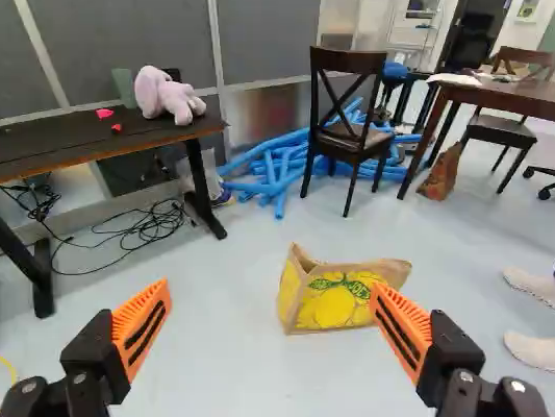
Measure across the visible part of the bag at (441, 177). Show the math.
True span ~ 44.2 cm
Edge pixels: (428, 198), (462, 146)
Apparent span = sqrt((462 - 428)**2 + (198 - 146)**2) = 62 px
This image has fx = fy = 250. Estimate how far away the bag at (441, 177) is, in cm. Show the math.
Distance = focal length * true span / apparent span = 250 * 44.2 / 62 = 178.2 cm
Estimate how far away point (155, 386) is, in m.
0.89
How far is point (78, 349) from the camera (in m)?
0.11
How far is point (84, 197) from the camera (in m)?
1.52
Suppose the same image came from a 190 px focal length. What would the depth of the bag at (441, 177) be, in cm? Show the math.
Distance = focal length * true span / apparent span = 190 * 44.2 / 62 = 135.5 cm
